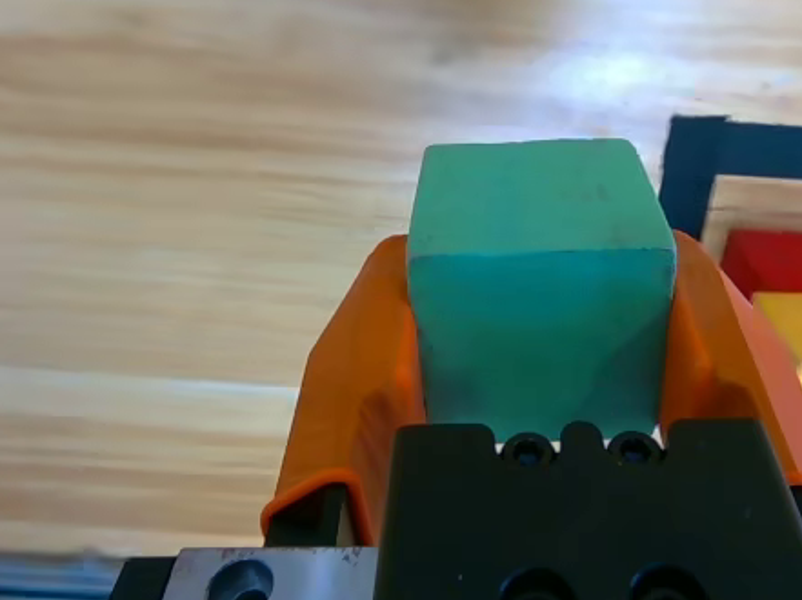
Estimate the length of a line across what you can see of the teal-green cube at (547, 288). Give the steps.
Real span ≈ 4.0 cm
Endpoints: (410, 293), (674, 284)
Apparent span = √((674 - 410)² + (293 - 284)²) = 264 px
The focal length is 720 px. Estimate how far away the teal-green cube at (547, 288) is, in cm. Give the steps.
Distance = focal length × real span / apparent span = 720 × 4.0 / 264 = 10.9 cm
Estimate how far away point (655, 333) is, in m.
0.114
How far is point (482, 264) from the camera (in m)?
0.107
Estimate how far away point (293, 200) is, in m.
0.261
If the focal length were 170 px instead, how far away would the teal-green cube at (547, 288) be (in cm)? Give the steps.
Distance = focal length × real span / apparent span = 170 × 4.0 / 264 = 2.6 cm
